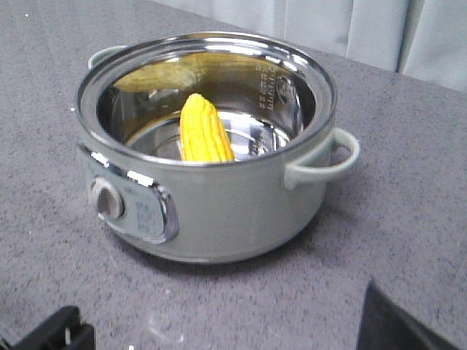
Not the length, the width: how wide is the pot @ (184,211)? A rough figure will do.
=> 22 cm
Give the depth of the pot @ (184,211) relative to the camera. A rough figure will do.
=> 38 cm
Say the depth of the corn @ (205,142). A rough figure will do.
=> 44 cm
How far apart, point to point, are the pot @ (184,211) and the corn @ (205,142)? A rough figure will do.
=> 9 cm
